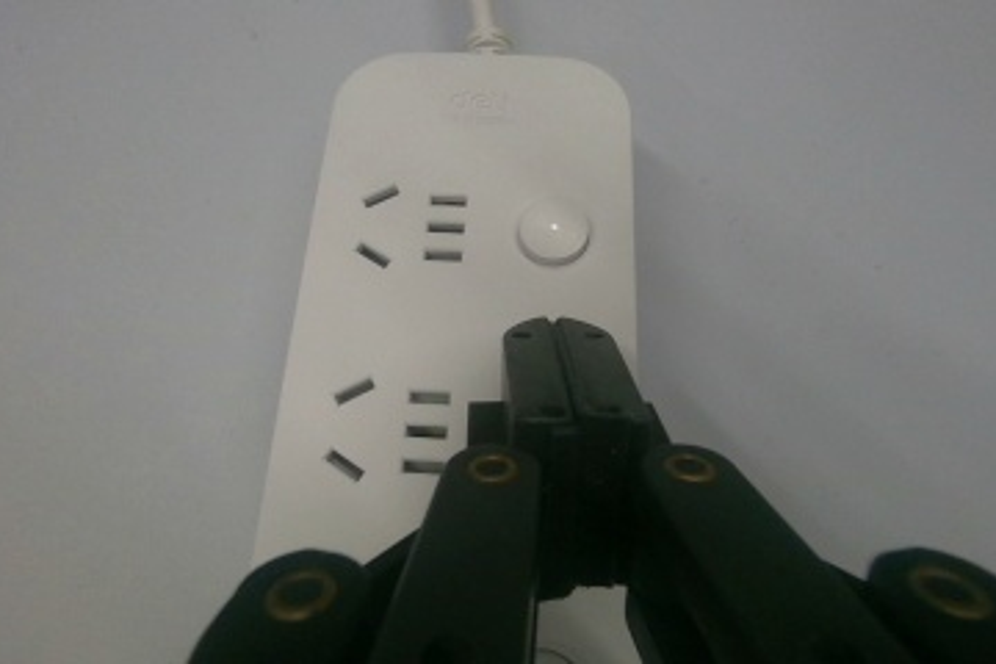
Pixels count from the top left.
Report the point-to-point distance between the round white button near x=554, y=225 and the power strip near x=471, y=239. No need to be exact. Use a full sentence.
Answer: The distance of the round white button near x=554, y=225 from the power strip near x=471, y=239 is about 16mm.
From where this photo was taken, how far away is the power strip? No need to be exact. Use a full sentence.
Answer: Seen from the camera, the power strip lies at a depth of 116mm.
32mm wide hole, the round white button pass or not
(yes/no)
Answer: Yes
